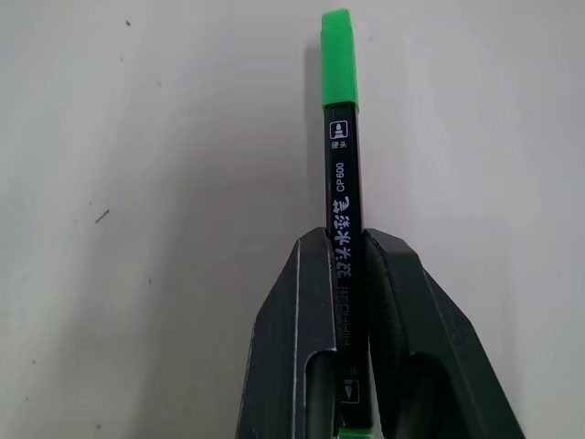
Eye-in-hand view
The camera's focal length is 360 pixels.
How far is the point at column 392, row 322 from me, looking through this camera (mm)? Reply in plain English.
The camera is separated from the point at column 392, row 322 by 65 millimetres.

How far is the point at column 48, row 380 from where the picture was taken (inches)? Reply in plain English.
The point at column 48, row 380 appears at a camera distance of 4.2 inches.

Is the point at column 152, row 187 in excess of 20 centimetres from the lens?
no

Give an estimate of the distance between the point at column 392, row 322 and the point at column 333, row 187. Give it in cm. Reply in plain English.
Going straight from the point at column 392, row 322 to the point at column 333, row 187 covers 4.2 centimetres.

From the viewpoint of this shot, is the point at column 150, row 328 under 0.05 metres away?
no

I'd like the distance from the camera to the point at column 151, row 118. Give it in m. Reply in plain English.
The point at column 151, row 118 appears at a camera distance of 0.132 metres.

